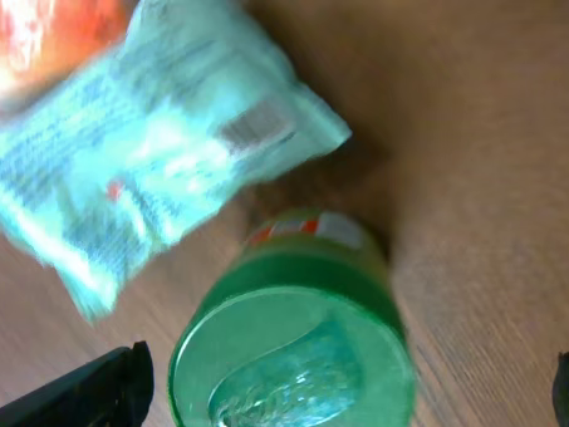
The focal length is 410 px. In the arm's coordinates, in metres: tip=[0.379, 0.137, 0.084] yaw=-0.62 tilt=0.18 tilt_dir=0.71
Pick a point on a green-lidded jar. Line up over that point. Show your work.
Green-lidded jar: pixel (290, 358)
Where the gripper would land: (341, 355)
Offset right in the picture ≈ -0.013 m
Offset up in the picture ≈ -0.001 m
Picture right, in the arm's axes = (cos(yaw), sin(yaw)) = (cos(-0.62), sin(-0.62)) = (0.814, -0.581)
Picture up, in the arm's axes = (-sin(yaw), cos(yaw)) = (0.581, 0.814)
Move = offset right · picture right + offset up · picture up = -0.013 · (0.814, -0.581) + (-0.001) · (0.581, 0.814) = (-0.011, 0.007) m
Target = tip + move = (0.379, 0.137) + (-0.011, 0.007) = (0.368, 0.144) m
Distance to move = √((-0.011)² + 0.007²) = 0.013 m
Lined up to begin with (within 0.02 m)? 0.013 < 0.02, so yes
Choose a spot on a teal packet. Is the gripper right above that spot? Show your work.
Teal packet: pixel (133, 150)
Where the gripper would land: (341, 355)
Offset right in the picture ≈ -0.068 m
Offset up in the picture ≈ 0.047 m
Picture right, in the arm's axes = (cos(yaw), sin(yaw)) = (cos(-0.62), sin(-0.62)) = (0.814, -0.581)
Picture up, in the arm's axes = (-sin(yaw), cos(yaw)) = (0.581, 0.814)
Move = offset right · picture right + offset up · picture up = -0.068 · (0.814, -0.581) + 0.047 · (0.581, 0.814) = (-0.028, 0.078) m
Target = tip + move = (0.379, 0.137) + (-0.028, 0.078) = (0.351, 0.215) m
Distance to move = √((-0.028)² + 0.078²) = 0.083 m
Lined up (within 0.02 m)? 0.083 ≥ 0.02, so no
